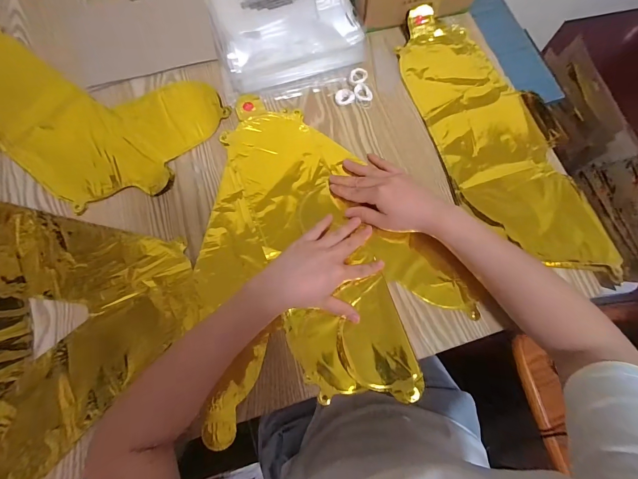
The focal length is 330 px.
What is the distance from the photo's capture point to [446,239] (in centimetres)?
38.4

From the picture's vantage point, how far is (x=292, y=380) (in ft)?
1.255

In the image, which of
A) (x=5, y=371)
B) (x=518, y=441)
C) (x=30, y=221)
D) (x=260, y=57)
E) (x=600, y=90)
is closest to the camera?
(x=5, y=371)

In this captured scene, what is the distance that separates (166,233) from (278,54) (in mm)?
311

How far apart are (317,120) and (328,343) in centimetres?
30.8

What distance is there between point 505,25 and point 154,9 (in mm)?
601

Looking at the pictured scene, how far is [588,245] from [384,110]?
32.3 centimetres

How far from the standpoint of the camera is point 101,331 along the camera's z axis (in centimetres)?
39.4

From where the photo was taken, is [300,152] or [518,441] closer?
[300,152]

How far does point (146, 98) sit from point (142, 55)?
7.6cm

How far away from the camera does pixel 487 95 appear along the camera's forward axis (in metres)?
0.489

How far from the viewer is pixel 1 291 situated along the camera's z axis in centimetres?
41.1

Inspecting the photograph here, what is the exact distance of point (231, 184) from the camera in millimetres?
450

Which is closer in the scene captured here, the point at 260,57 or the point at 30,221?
the point at 30,221

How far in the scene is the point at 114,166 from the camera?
459mm

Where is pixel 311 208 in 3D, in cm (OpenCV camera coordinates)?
(-1.0, -4.1, 43.9)

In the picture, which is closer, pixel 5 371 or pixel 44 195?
pixel 5 371

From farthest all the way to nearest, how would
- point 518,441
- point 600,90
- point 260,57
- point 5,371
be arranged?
1. point 518,441
2. point 600,90
3. point 260,57
4. point 5,371

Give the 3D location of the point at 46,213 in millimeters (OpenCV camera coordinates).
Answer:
(-359, -34, 436)

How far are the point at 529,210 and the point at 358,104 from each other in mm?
277

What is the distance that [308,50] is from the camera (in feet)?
1.644

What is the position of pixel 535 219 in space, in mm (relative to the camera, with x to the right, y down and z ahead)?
(289, -27, 440)

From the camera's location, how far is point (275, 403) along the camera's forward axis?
37.6 centimetres
